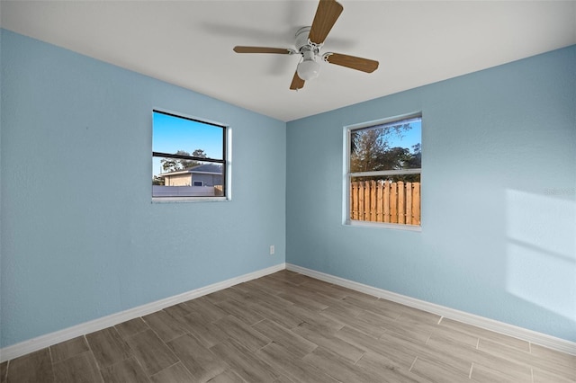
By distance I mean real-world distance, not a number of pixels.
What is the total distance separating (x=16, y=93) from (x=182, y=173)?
1.44m

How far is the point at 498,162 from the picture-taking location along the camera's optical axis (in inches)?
91.2

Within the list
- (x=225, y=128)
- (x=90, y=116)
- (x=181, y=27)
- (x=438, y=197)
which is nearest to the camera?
(x=181, y=27)

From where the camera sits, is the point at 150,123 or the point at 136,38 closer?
the point at 136,38

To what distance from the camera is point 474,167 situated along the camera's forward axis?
2438 millimetres

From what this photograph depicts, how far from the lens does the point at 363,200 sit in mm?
3348

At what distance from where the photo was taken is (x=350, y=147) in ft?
11.5

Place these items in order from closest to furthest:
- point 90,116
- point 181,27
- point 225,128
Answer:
point 181,27 → point 90,116 → point 225,128

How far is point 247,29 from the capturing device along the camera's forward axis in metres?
1.83

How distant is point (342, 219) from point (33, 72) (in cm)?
341

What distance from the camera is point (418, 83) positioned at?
268 cm

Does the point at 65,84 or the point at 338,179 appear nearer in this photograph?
the point at 65,84

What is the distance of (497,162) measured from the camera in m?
2.32

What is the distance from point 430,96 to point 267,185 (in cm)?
241

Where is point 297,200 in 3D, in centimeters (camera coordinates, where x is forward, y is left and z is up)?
(398, -15, -15)

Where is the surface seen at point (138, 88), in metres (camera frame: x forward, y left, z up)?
(2.50, 1.52, 1.04)

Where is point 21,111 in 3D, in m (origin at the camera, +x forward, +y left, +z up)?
(1.89, 2.04, 0.62)

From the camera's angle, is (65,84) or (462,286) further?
(462,286)

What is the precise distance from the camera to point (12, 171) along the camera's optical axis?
6.11 ft

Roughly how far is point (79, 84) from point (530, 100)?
395 cm

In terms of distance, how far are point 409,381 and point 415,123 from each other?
2521mm

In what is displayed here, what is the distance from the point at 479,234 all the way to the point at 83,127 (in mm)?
3797

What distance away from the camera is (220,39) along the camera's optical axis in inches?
76.7
